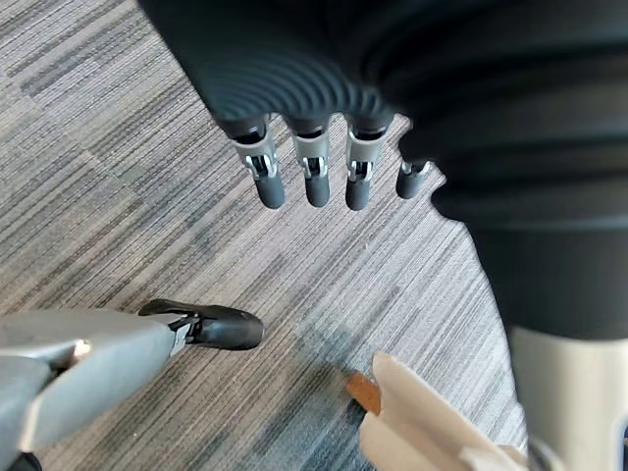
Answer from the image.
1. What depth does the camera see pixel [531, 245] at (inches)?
2.1
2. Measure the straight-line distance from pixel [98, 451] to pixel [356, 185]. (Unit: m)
0.580
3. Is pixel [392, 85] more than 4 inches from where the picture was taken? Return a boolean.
False
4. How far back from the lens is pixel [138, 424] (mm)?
470
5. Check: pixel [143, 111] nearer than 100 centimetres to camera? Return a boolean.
True
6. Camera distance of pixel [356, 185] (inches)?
6.9
